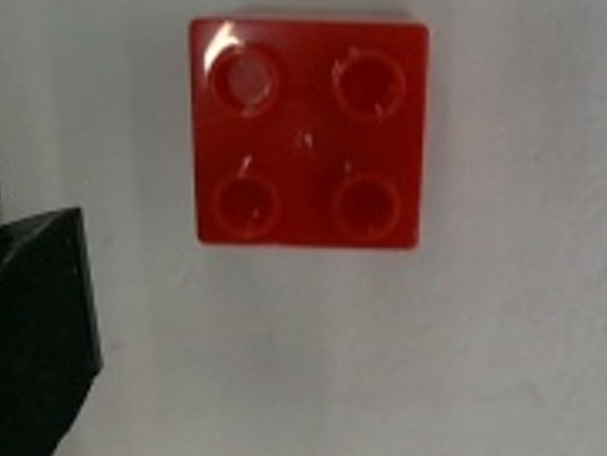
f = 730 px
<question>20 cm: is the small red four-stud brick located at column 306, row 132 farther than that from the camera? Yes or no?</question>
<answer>No</answer>
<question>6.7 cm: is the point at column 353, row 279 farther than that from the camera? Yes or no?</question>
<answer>Yes</answer>
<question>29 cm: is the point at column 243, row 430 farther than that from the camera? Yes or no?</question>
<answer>No</answer>
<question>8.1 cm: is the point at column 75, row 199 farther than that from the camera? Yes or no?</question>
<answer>Yes</answer>
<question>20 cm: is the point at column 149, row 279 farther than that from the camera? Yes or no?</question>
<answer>No</answer>
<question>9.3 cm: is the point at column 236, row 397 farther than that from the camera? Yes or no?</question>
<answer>Yes</answer>
